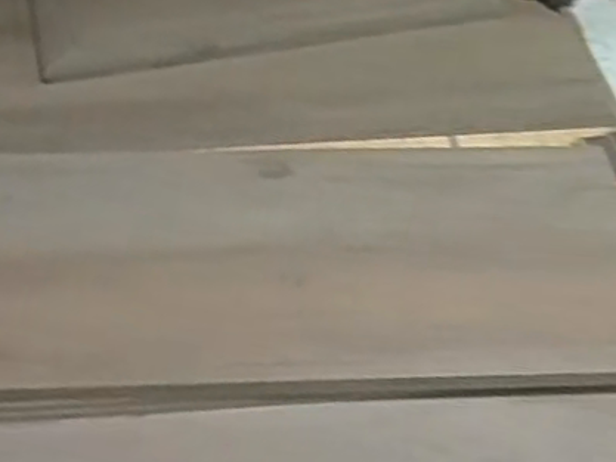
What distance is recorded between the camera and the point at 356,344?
27.12 inches

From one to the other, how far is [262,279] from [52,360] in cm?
16.4

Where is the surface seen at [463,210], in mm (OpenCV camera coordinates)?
(121, -16, 702)

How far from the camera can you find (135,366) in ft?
2.191

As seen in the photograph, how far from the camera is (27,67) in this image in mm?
1006

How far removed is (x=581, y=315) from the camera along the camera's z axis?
0.693 metres

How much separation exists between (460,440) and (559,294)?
13.7 centimetres

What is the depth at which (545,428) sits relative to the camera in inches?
25.76

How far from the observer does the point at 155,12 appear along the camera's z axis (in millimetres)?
1064

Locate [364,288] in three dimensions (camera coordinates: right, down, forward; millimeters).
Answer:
(43, 44, 696)

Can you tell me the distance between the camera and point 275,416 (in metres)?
0.670

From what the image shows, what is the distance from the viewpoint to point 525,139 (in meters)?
0.708

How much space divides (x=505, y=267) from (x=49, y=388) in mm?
353

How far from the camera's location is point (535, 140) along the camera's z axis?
708 mm

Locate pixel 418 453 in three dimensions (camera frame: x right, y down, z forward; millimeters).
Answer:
(81, 163, 669)

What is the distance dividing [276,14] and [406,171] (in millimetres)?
451

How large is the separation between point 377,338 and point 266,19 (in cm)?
51.7

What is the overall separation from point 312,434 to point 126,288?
6.90 inches
